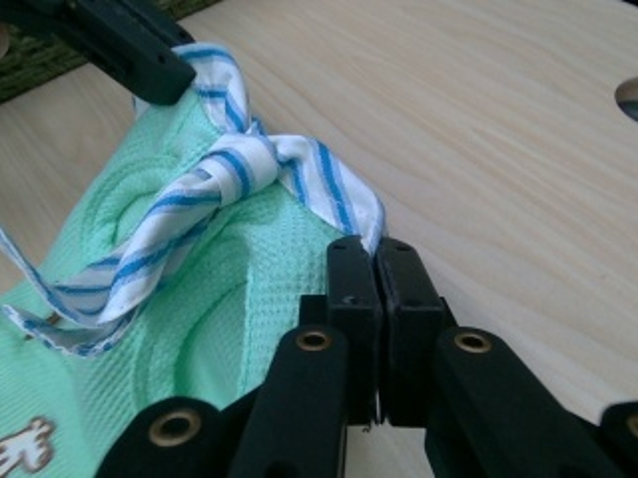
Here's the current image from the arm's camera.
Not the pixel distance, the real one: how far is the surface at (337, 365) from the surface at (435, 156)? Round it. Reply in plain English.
Straight-line distance, the surface at (337, 365) to the surface at (435, 156): 20 centimetres.
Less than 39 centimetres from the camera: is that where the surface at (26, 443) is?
Yes.
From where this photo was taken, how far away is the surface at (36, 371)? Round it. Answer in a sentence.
The depth of the surface at (36, 371) is 18 centimetres.
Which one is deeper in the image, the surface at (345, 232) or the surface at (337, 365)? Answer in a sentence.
Between the surface at (337, 365) and the surface at (345, 232), the greater distance from the camera belongs to the surface at (345, 232).
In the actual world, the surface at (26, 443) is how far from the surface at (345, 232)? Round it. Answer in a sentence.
A straight line from the surface at (26, 443) to the surface at (345, 232) would be 15 centimetres long.
